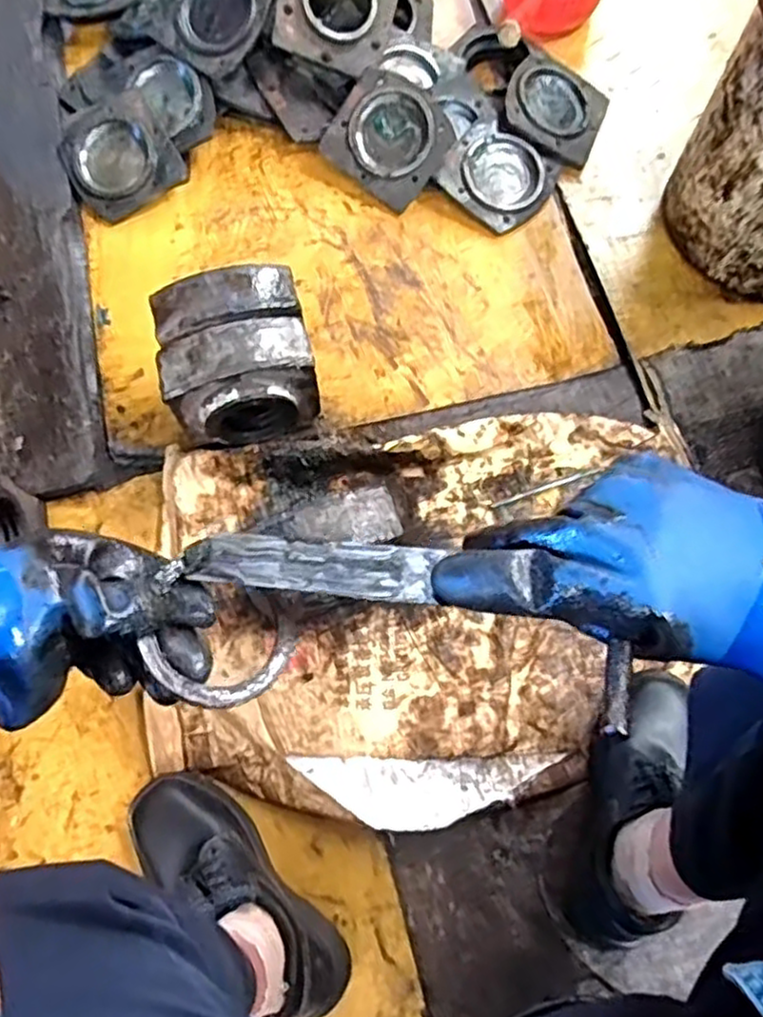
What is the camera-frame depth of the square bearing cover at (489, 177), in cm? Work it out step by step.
Edges: (455, 143), (539, 209)
True size across the view ≈ 14.9 cm
Size in pixels = sqrt((539 - 455)^2 + (209 - 143)^2) = 107 px
Focal length ≈ 710 px
Depth = focal length * true size / size in pixels = 710 * 14.9 / 107 = 98.9 cm
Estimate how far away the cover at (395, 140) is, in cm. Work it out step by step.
Edges: (344, 103), (435, 173)
True size across the view ≈ 15.9 cm
Size in pixels = sqrt((435 - 344)^2 + (173 - 103)^2) = 115 px
Depth = focal length * true size / size in pixels = 710 * 15.9 / 115 = 98.2 cm
